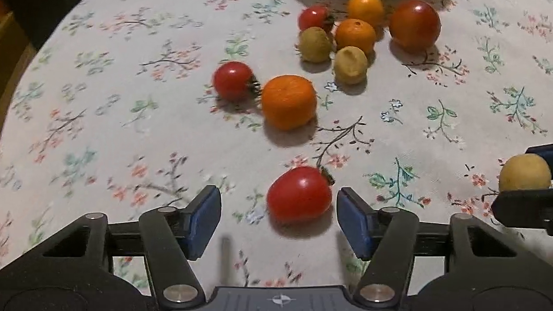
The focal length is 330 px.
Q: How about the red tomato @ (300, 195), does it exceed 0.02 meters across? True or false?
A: True
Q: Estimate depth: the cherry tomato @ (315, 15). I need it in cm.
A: 25.3 centimeters
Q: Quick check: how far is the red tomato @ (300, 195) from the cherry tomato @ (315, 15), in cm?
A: 14.8 centimeters
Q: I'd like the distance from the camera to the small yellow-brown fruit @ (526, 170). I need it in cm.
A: 11.9 centimeters
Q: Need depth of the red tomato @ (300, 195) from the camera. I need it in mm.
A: 168 millimeters
